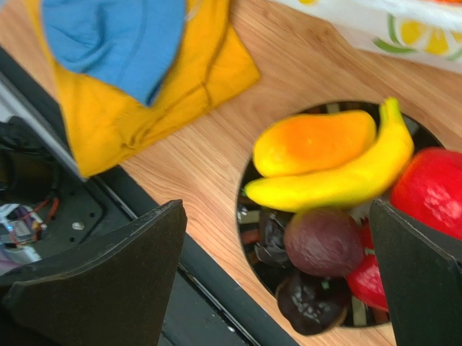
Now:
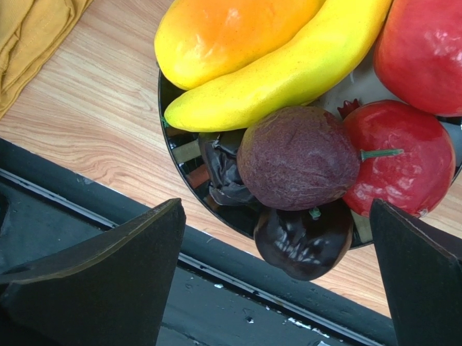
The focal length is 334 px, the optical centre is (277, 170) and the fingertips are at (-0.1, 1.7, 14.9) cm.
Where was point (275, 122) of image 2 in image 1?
[317, 214]
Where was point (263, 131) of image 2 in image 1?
[308, 217]
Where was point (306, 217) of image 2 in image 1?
[319, 286]
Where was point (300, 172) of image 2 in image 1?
[324, 248]
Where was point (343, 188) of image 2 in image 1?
[349, 268]
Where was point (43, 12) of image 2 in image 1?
[188, 102]
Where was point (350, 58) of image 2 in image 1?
[374, 189]
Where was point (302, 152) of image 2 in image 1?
[329, 236]
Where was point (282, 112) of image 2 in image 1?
[323, 209]
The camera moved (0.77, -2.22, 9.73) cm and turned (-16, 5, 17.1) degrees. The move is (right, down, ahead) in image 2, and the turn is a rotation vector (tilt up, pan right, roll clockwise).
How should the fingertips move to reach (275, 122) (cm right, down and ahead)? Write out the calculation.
Same point in image 1: (317, 214)
Lens distortion: small, but there's too little parallax to triangulate reliably
Estimated depth ≈ 16.8 cm
Right of the camera = (x - centre x) * depth / focal length = (275 - 277) * 16.8 / 334 = -0.1 cm
Down from the camera = (y - centre y) * depth / focal length = (122 - 170) * 16.8 / 334 = -2.4 cm
Offset = (right, down, depth) - fingertips = (-0.1, -2.4, 16.8) - (-0.1, 1.7, 14.9) = (0.0, -4.1, 1.9) cm
Between the fingers? no
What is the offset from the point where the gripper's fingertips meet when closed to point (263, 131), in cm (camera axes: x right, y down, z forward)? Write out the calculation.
Same point in image 1: (308, 217)
Lens distortion: small
With the camera's turn undone = (308, 217) rotated by (16, -5, -17.1) degrees = (278, 118)
Shift in x = 278 - 263 = 15 px
Pixels from centre = 278 - 277 = 1 px
Depth = (focal length * move right - pixels from centre * move ahead) / shift = (334 * 0.77 - 1 * 9.73) / 15 = (257.18 - 9.73) / 15 = 247.45 / 15 = 16.5 cm
Right of the camera = (x - centre x) * depth / focal length = (263 - 277) * 16.5 / 334 = -0.7 cm
Down from the camera = (y - centre y) * depth / focal length = (131 - 170) * 16.5 / 334 = -1.9 cm
Offset = (right, down, depth) - fingertips = (-0.7, -1.9, 16.5) - (-0.1, 1.7, 14.9) = (-0.6, -3.6, 1.6) cm
Between the fingers? no
